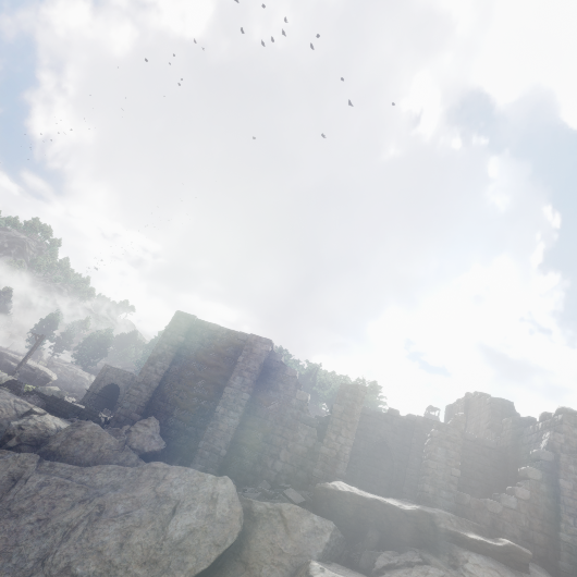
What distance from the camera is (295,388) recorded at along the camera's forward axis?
57.4ft

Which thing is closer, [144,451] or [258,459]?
[144,451]

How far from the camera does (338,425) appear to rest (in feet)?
52.8

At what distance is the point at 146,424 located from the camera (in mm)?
15393

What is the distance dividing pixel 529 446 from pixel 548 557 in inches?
229

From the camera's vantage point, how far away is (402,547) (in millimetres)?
11501

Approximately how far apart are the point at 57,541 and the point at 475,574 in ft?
41.4

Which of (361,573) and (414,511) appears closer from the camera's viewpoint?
(361,573)

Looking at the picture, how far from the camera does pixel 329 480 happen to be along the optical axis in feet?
49.1

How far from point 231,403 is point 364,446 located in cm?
880

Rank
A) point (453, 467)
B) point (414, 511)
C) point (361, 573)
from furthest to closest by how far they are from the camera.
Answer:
point (453, 467)
point (414, 511)
point (361, 573)

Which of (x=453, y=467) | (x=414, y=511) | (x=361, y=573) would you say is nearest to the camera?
(x=361, y=573)

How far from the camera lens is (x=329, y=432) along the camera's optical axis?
15959 mm

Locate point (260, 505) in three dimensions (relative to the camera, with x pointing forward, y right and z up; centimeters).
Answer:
(1139, -88, -722)

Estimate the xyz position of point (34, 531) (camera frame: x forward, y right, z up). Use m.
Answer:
(10.97, -7.72, -7.52)

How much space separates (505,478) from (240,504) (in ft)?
53.3

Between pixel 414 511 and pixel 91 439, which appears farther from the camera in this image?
pixel 91 439

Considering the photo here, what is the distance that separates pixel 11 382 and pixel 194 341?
1550cm

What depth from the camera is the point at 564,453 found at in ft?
48.5

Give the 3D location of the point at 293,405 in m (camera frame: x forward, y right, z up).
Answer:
(17.07, 0.29, -5.89)

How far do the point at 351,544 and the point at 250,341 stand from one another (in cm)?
1011

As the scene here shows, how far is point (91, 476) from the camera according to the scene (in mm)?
12607

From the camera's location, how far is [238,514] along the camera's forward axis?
10561 mm
